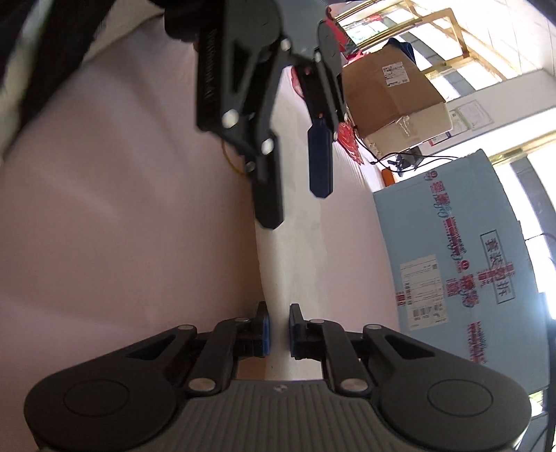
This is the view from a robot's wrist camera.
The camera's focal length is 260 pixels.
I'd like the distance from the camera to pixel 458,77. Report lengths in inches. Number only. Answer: 86.6
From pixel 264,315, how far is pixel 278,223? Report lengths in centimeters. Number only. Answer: 5.1
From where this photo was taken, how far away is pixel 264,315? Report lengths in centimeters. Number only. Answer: 12.4
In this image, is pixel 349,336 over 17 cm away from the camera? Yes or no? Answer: No.
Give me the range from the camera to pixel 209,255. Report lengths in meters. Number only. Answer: 0.161
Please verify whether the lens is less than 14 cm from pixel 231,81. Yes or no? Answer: Yes.
